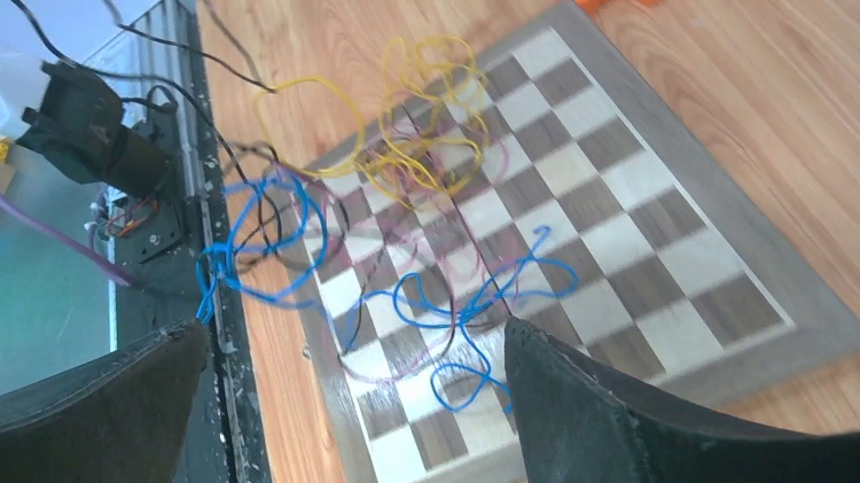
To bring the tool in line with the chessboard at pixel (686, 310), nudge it right.
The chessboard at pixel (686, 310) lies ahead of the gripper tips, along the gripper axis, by 2.9 inches.
